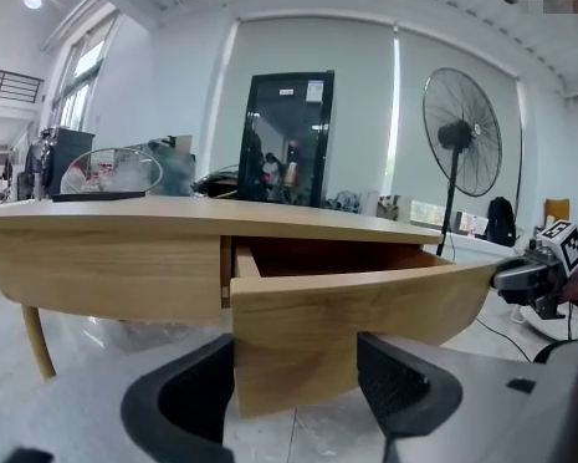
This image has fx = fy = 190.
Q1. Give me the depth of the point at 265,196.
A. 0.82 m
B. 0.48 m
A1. A. 0.82 m

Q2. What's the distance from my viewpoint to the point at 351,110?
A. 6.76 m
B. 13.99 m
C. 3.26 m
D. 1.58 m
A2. D. 1.58 m

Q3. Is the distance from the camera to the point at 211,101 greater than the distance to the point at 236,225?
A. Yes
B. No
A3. A. Yes

